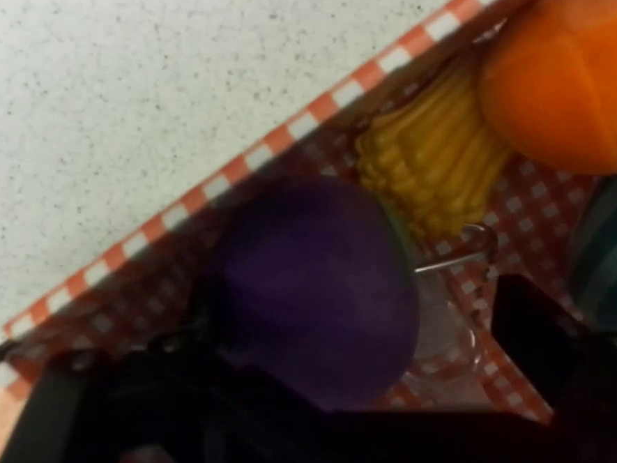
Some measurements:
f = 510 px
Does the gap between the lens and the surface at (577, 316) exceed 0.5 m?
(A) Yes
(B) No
B
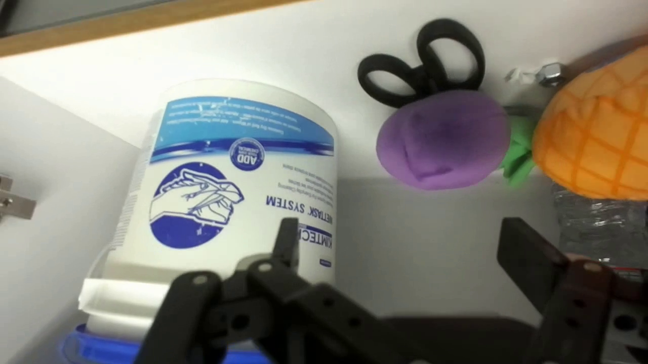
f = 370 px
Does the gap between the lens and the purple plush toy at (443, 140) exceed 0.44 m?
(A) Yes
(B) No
B
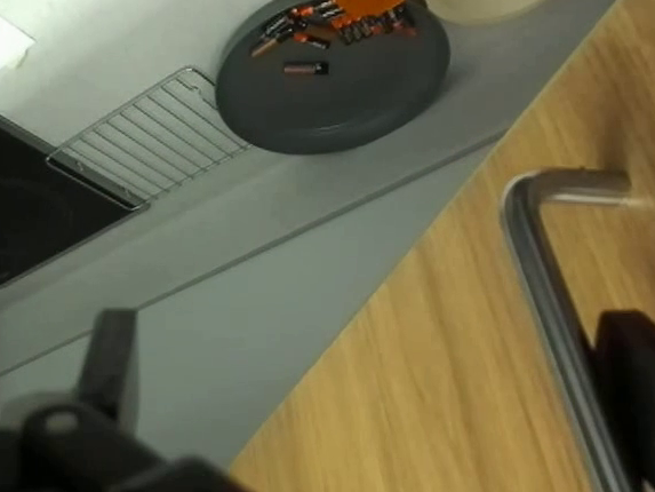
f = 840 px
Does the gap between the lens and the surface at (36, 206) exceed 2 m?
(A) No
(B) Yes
A
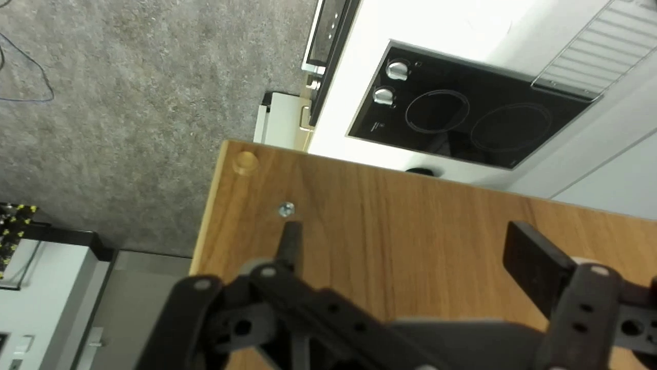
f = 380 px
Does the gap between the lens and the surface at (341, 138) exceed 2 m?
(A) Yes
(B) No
B
